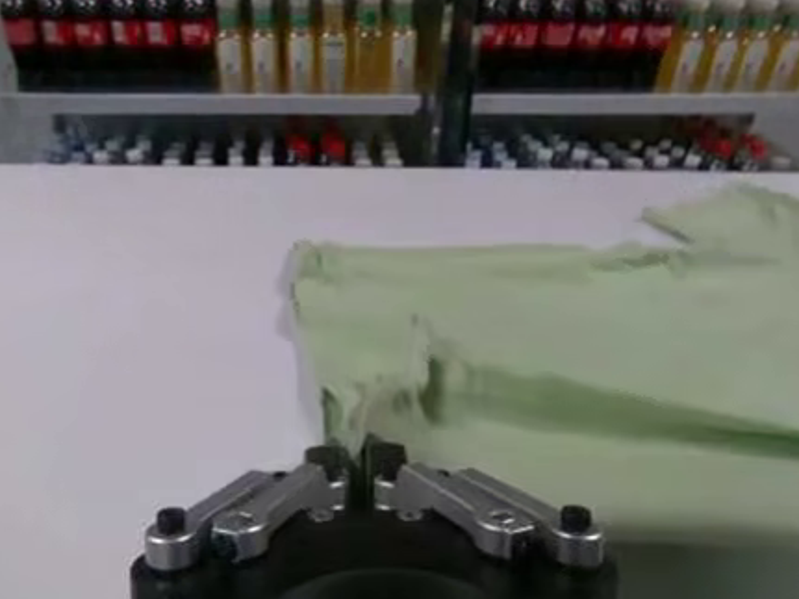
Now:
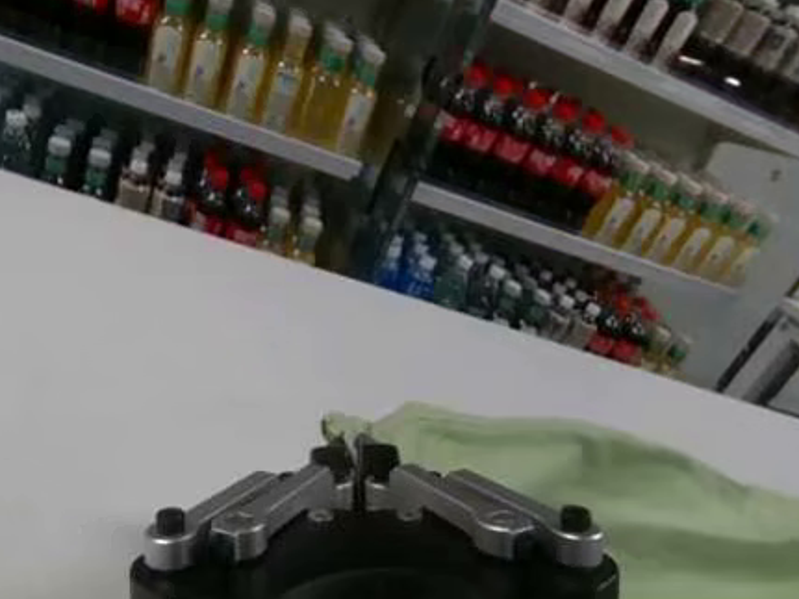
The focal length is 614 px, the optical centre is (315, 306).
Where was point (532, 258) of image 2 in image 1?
[618, 133]
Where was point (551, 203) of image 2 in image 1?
[613, 70]
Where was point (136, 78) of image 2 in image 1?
[214, 90]
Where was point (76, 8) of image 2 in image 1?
[154, 51]
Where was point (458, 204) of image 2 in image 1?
[521, 102]
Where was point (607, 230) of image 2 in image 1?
[681, 78]
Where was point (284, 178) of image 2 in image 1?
[360, 134]
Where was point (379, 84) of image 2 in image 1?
[414, 20]
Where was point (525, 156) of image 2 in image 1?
[573, 36]
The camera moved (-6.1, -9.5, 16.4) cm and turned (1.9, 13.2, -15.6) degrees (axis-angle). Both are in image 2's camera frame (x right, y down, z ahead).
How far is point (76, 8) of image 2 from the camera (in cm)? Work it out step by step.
Match in image 1: (154, 51)
Lens distortion: small
With the camera's turn undone = (154, 51) rotated by (-1.9, -13.2, 15.6) degrees = (76, 0)
Parallax in y = 0 - 8 = -8 px, too small to triangulate
Estimated depth ~ 103.6 cm
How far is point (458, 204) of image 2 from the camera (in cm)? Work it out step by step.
Match in image 1: (521, 102)
Lens distortion: small
With the camera's turn undone = (521, 102) rotated by (-1.9, -13.2, 15.6) degrees = (414, 175)
Parallax in x = 414 - 458 = -44 px
Pixels from centre = 414 - 315 = 99 px
Depth = (focal length * move right - pixels from centre * move ahead) / parallax = (614 * (-6.1) - 99 * 16.4) / (-44) = (-3745.4 - 1623.6) / (-44) = -5369 / (-44) = 122.0 cm
